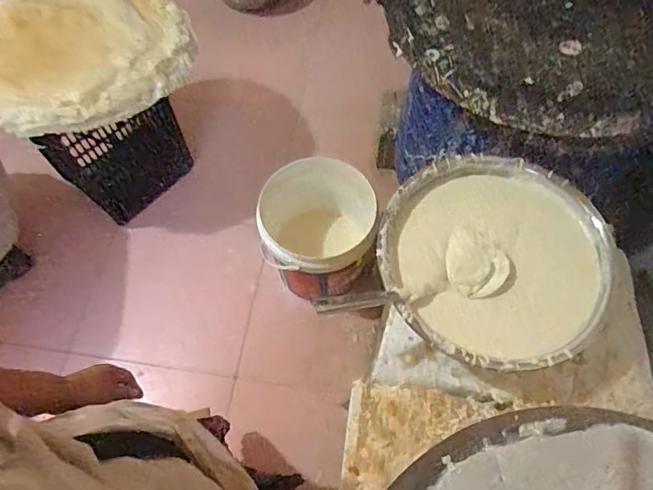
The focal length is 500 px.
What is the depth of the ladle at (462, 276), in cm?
82.0
